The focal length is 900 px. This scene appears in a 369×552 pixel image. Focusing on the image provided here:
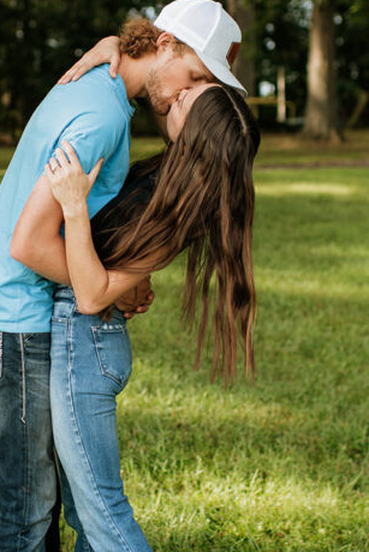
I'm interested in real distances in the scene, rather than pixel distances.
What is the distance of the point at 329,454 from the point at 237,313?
210 centimetres

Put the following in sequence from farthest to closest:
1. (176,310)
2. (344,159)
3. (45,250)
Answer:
1. (344,159)
2. (176,310)
3. (45,250)

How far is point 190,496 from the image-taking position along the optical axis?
3769 millimetres

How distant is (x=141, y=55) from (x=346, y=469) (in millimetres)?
2479

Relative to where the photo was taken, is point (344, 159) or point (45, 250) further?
point (344, 159)

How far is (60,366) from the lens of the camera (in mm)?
2277

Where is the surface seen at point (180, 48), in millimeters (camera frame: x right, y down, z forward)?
(-9, -587, 2278)

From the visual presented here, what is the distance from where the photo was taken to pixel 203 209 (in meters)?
2.20

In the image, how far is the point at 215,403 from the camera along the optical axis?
15.9 ft

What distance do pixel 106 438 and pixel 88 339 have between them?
0.26m

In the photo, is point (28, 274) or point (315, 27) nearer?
point (28, 274)

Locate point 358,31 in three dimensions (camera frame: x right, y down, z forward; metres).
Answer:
(7.95, -11.19, 40.88)

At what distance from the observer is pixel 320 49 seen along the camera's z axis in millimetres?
23726

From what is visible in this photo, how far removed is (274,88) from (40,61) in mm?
18880

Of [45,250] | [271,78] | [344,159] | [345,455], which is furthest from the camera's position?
[271,78]

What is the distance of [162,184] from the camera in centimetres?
219

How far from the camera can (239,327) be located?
8.04 feet

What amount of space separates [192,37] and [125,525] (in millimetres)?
1257

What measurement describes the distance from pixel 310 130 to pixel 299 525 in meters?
22.4

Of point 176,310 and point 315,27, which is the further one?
point 315,27

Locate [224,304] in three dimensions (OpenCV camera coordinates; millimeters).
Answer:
(103, 72, 2414)

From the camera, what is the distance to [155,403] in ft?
15.7

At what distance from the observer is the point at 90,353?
227 cm
